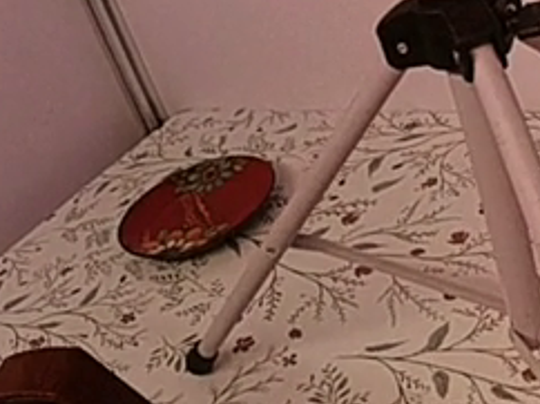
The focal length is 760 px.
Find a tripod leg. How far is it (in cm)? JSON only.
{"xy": [373, 94], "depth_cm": 33.3}
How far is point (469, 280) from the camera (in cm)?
50.9
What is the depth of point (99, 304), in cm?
64.7
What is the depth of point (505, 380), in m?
0.420
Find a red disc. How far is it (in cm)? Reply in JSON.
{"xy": [206, 202], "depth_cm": 72.7}
